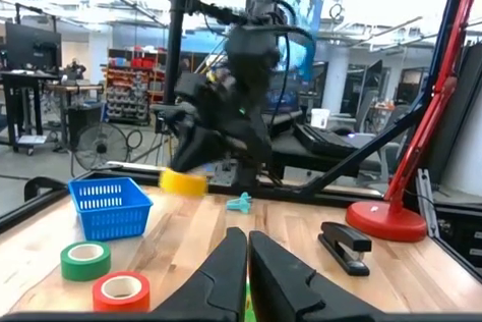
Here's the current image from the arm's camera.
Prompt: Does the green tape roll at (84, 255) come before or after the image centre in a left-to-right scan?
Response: Before

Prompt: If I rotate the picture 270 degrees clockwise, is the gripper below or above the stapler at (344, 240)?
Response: Below

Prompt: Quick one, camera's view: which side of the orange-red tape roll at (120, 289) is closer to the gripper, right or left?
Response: Right

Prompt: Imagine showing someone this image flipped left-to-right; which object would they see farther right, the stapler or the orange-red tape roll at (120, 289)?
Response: The orange-red tape roll

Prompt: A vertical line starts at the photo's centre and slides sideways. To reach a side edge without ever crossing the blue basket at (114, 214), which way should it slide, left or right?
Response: Right

